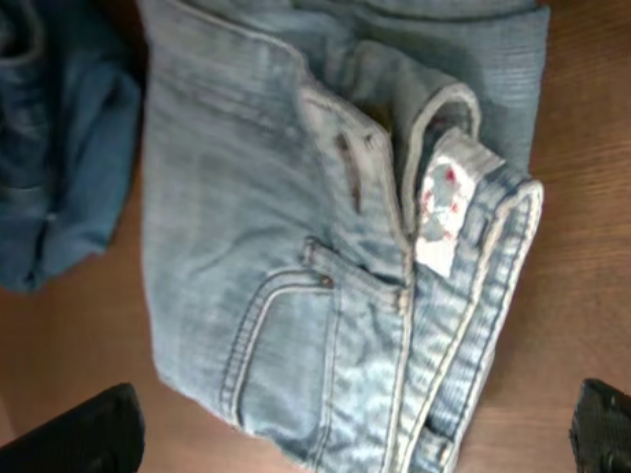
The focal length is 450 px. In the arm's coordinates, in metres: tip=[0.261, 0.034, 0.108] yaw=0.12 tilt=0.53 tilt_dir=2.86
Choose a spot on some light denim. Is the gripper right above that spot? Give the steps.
Light denim: pixel (325, 343)
Spot straight below the gripper: (456, 299)
Error right in the image ≈ -0.063 m
Error up in the image ≈ -0.038 m
Image right, in the arm's axes = (cos(yaw), sin(yaw)) = (cos(0.12), sin(0.12)) = (0.993, 0.120)
Image up, in the arm's axes = (-sin(yaw), cos(yaw)) = (-0.120, 0.993)
Move = error right × image right + error up × image up = -0.063 × (0.993, 0.120) + (-0.038) × (-0.120, 0.993) = (-0.058, -0.045) m
New position = tip + move = (0.261, 0.034) + (-0.058, -0.045) = (0.203, -0.011) m
Length of the move = √((-0.058)² + (-0.045)²) = 0.073 m
Lined up (within 0.02 m)? 0.073 ≥ 0.02, so no
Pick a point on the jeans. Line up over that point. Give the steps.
Jeans: pixel (33, 96)
Spot straight below the gripper: (456, 299)
Error right in the image ≈ -0.209 m
Error up in the image ≈ 0.073 m
Image right, in the arm's axes = (cos(yaw), sin(yaw)) = (cos(0.12), sin(0.12)) = (0.993, 0.120)
Image up, in the arm's axes = (-sin(yaw), cos(yaw)) = (-0.120, 0.993)
Move = error right × image right + error up × image up = -0.209 × (0.993, 0.120) + 0.073 × (-0.120, 0.993) = (-0.216, 0.047) m
New position = tip + move = (0.261, 0.034) + (-0.216, 0.047) = (0.045, 0.081) m
Length of the move = √((-0.216)² + 0.047²) = 0.221 m
Lined up already (within 0.02 m)? 0.221 ≥ 0.02, so no
